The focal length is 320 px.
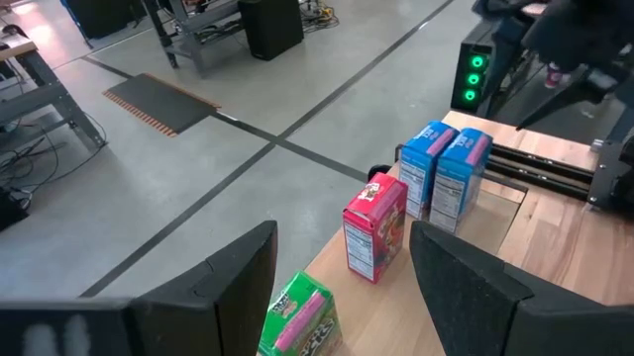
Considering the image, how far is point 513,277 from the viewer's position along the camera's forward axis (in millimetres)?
67

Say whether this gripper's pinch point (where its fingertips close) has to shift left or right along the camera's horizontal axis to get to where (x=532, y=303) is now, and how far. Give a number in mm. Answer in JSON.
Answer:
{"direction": "right", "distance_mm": 28}

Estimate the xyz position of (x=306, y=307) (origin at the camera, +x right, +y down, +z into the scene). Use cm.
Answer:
(-1.0, 10.6, 26.8)

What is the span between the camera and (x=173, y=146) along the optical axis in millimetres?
2439

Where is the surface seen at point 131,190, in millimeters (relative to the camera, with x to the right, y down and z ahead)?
(-1263, 65, 2143)

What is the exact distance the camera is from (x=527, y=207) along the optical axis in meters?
0.635

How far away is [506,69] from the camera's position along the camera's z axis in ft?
1.099

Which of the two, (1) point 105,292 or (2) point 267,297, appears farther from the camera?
(1) point 105,292

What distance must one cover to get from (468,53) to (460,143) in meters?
1.958

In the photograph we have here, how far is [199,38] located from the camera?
3.238 m

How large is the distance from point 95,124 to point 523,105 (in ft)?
11.093

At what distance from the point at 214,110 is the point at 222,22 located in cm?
128.8

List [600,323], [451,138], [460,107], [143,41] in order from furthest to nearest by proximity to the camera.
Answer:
[143,41], [460,107], [451,138], [600,323]

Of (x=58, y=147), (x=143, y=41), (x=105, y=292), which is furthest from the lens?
(x=143, y=41)

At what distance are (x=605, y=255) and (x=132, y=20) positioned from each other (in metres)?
5.400

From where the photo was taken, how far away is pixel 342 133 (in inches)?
90.43

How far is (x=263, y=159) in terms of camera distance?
86.64 inches

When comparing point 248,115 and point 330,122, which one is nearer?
point 330,122

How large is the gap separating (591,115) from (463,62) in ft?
2.853

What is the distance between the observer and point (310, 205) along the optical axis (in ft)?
6.078

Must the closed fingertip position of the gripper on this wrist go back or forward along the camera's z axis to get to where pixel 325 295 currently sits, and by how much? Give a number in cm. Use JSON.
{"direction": "forward", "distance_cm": 16.6}

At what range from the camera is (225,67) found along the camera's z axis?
333.6 centimetres

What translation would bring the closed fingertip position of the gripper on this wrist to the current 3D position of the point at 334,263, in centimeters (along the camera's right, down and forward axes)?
(1.1, 9.3, 32.2)

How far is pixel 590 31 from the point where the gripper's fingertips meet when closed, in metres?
0.274

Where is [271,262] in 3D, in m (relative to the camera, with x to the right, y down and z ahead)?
(-0.014, 0.025, 0.096)

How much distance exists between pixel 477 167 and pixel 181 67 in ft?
12.159
